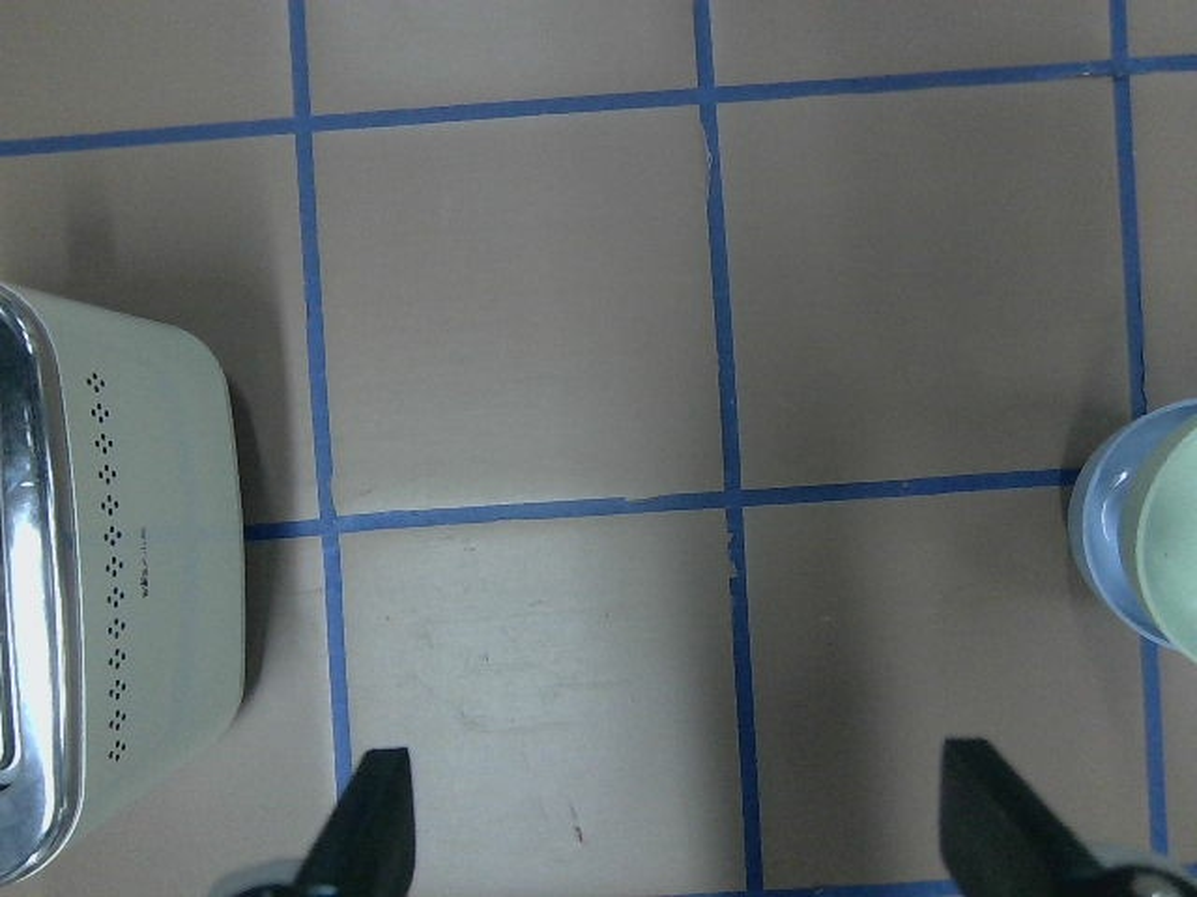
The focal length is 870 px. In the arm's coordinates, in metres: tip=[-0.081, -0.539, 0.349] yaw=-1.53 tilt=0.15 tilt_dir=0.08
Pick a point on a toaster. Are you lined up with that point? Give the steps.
Toaster: at (131, 598)
Going straight down, the gripper lands at: (634, 572)
Error right in the image ≈ -0.228 m
Error up in the image ≈ 0.005 m, after correcting for the viewing angle (in raw pixels, the point is below the landing spot)
Image right, in the arm's axes = (cos(yaw), sin(yaw)) = (cos(-1.53), sin(-1.53)) = (0.041, -0.999)
Image up, in the arm's axes = (-sin(yaw), cos(yaw)) = (0.999, 0.041)
Move = error right · image right + error up · image up = -0.228 · (0.041, -0.999) + 0.005 · (0.999, 0.041) = (-0.004, 0.228) m
New position = tip + move = (-0.081, -0.539) + (-0.004, 0.228) = (-0.085, -0.311) m
Length of the move = √((-0.004)² + 0.228²) = 0.228 m
Lined up (within 0.02 m)? 0.228 ≥ 0.02, so no
